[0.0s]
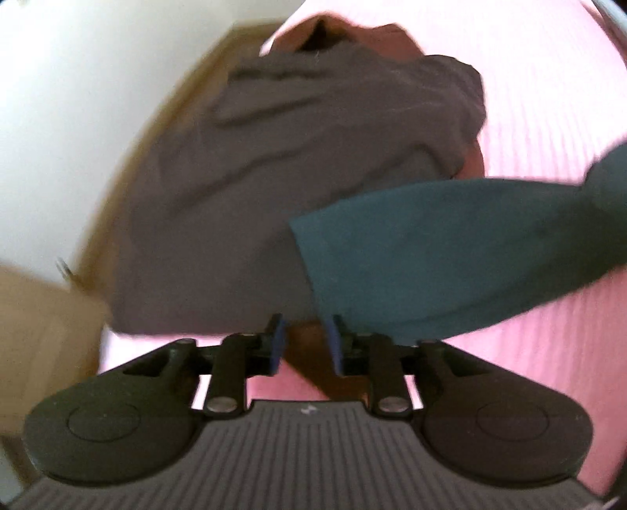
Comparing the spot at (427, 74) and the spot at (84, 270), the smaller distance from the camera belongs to the spot at (427, 74).
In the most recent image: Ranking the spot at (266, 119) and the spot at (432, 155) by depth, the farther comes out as the spot at (266, 119).
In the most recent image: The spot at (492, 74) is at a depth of 10.9 in.
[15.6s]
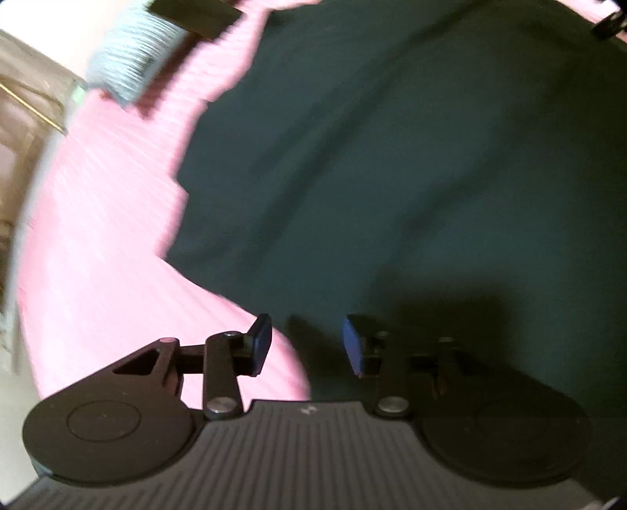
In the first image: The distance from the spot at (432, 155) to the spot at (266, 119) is 6.1 in.
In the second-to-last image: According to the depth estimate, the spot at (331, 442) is 2.0 in from the camera.
